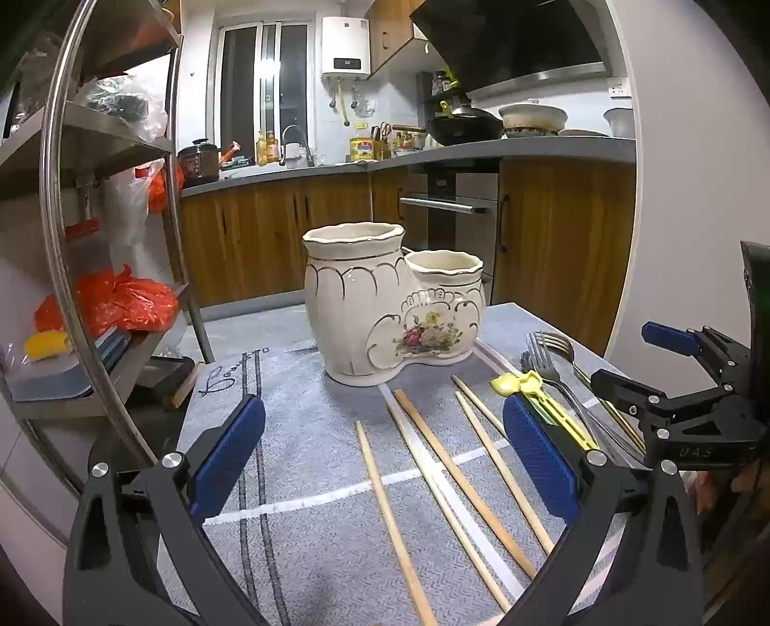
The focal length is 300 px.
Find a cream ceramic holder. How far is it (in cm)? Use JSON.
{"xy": [385, 308], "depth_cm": 23.0}
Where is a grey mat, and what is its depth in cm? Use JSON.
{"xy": [299, 525], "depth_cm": 13.9}
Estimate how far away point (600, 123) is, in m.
0.704
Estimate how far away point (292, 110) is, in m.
1.795
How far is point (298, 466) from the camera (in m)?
0.181
